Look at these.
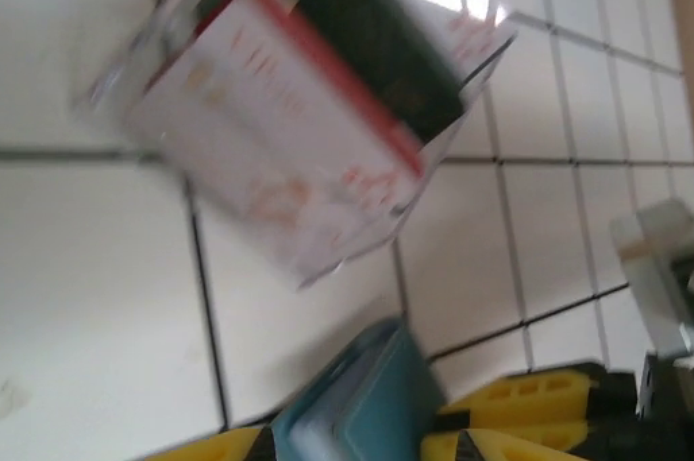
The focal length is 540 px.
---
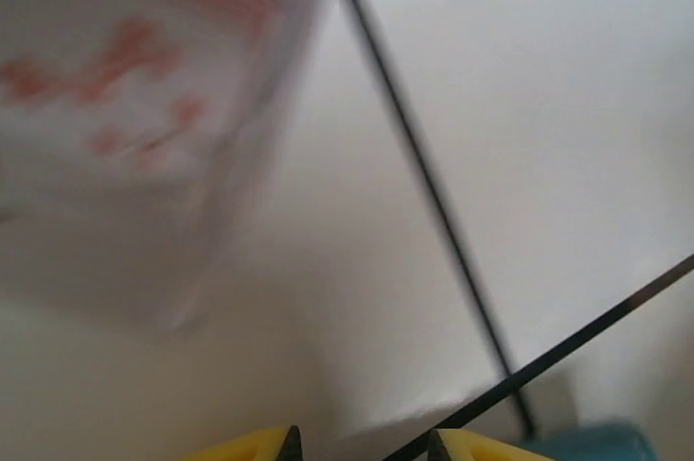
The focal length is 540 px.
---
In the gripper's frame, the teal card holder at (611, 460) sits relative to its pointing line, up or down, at 0.5 inches down.
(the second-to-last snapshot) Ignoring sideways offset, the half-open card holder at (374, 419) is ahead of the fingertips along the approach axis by 3.2 inches.
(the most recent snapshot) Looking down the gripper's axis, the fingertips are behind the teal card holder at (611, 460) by 0.4 inches.
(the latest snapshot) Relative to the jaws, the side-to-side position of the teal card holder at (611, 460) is 2.0 inches to the right.
